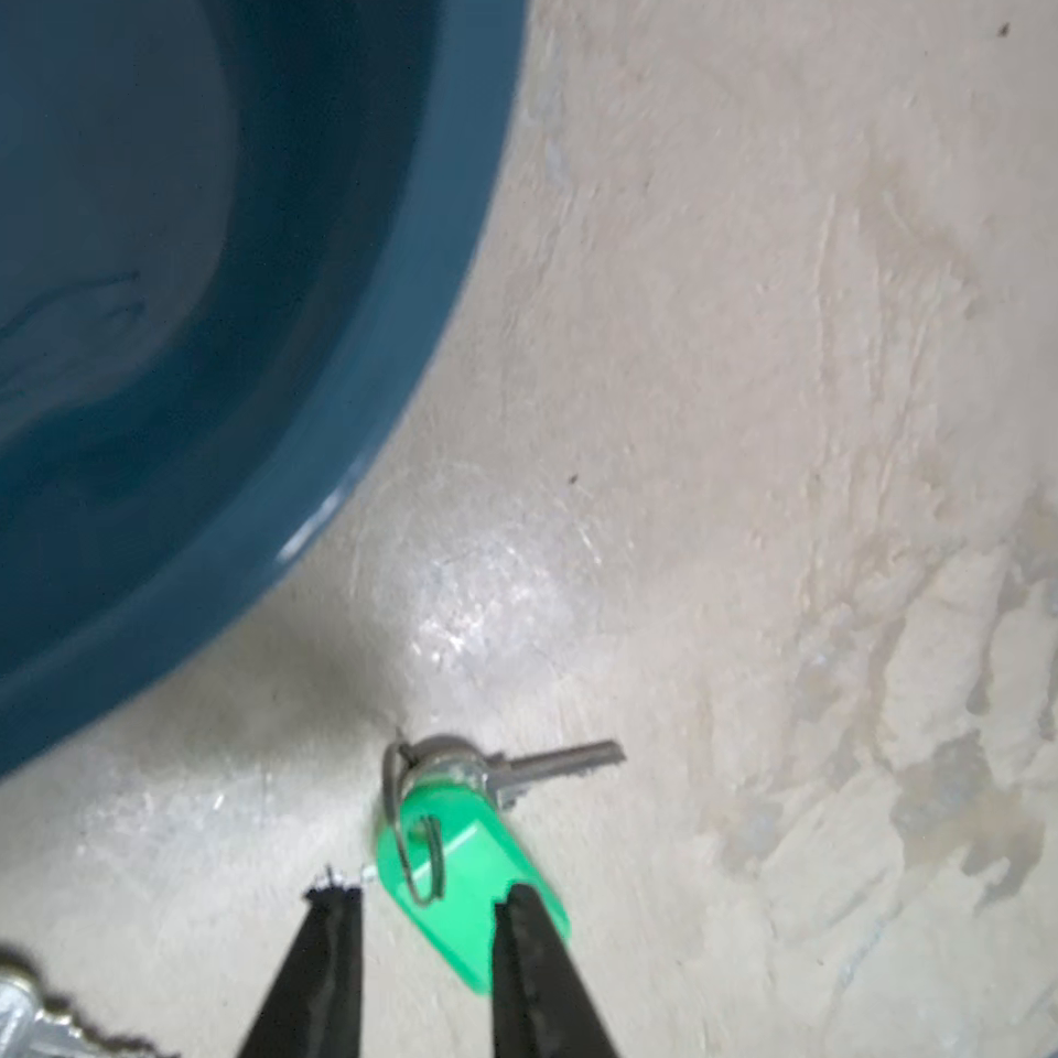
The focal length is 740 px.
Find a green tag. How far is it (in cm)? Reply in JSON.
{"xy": [484, 861], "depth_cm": 12.2}
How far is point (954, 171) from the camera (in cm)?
12.1
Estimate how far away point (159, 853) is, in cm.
11.1
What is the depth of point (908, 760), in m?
0.148
